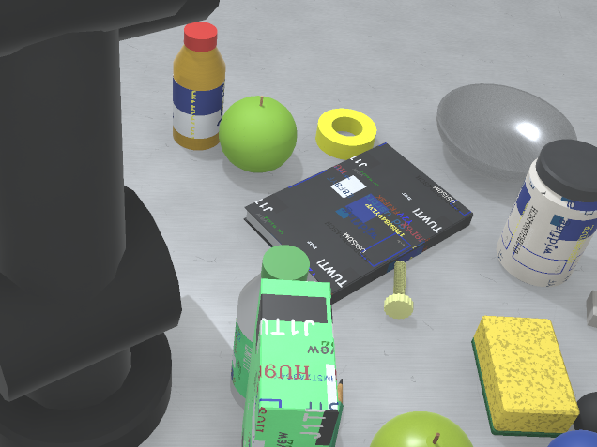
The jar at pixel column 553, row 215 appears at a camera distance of 63.6 cm.
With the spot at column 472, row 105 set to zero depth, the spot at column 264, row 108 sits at -12.6 cm.
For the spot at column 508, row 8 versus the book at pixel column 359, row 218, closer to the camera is the book at pixel column 359, row 218.
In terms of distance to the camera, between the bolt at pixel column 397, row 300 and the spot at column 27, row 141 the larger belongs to the bolt at pixel column 397, row 300.
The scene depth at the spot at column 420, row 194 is 74.4 cm.
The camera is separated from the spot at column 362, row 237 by 69.4 cm.
